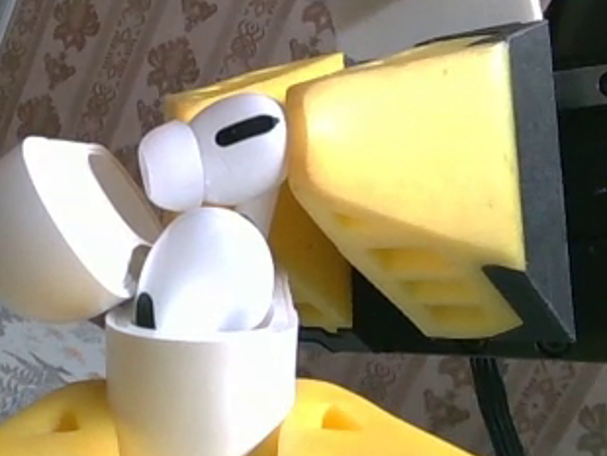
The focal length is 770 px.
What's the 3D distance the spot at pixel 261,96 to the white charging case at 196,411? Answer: About 4.7 cm, straight-line.
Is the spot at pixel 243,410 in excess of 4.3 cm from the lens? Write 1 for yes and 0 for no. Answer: 1
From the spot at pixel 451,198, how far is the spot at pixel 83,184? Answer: About 5.2 cm, straight-line.
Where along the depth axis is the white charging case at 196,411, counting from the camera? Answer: Roughly 7.7 cm from the viewpoint.
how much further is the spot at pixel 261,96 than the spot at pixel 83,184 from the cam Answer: Estimated 2.1 cm.
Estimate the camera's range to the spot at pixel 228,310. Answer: Maybe 8.3 cm.
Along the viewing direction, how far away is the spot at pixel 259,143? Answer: Around 10.4 cm.
